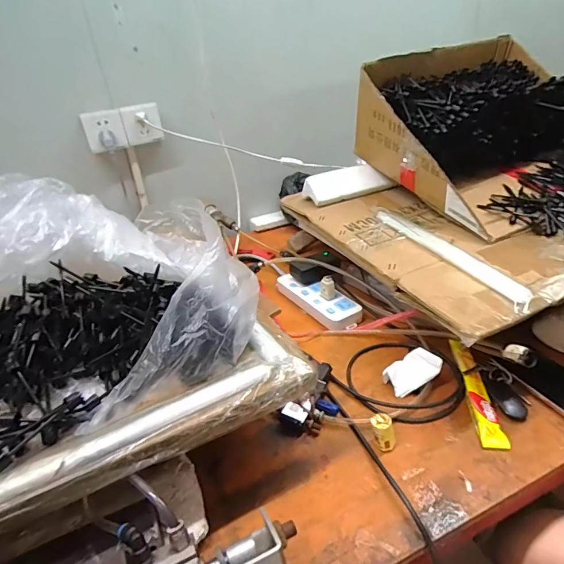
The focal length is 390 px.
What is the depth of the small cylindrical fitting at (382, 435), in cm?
49.6
